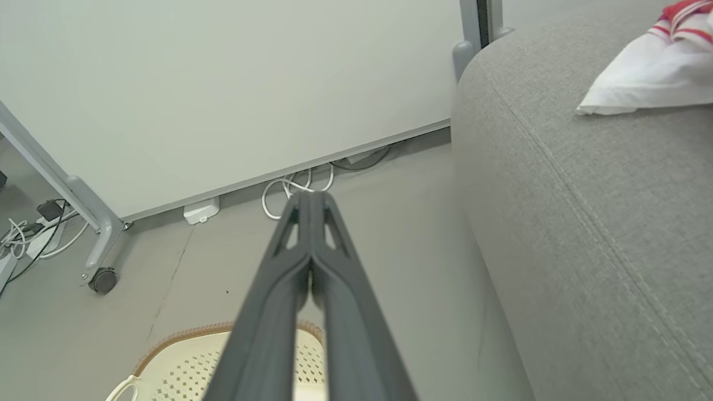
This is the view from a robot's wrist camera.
Camera-to-point at 648,103 range?

That's 26 centimetres.

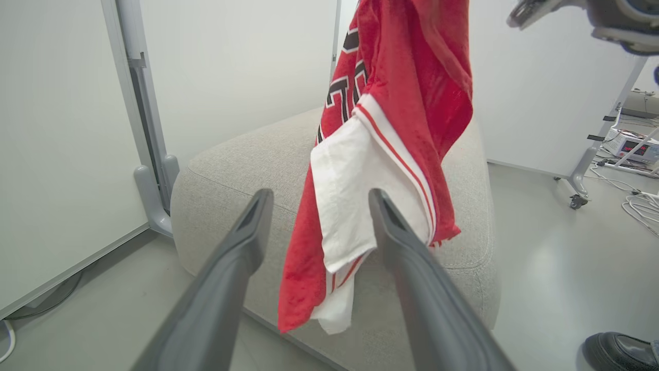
Camera-to-point at 552,90 range?

That's 109 centimetres.

